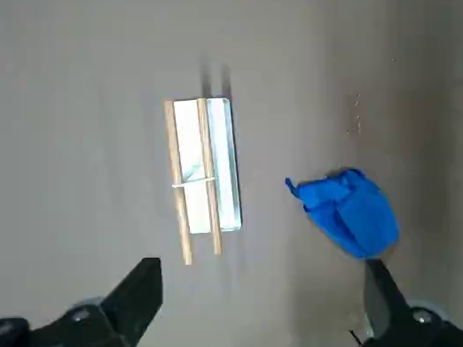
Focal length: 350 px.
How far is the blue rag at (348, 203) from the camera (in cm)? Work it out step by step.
True size ≈ 12.4 cm
Edges: (320, 226), (374, 183)
Size in the image = sqrt((374 - 320)^2 + (226 - 183)^2) = 69 px
Depth = focal length * true size / size in the image = 350 * 12.4 / 69 = 62.9 cm
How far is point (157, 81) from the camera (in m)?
0.60
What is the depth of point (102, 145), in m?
0.61
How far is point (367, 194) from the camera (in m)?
0.61
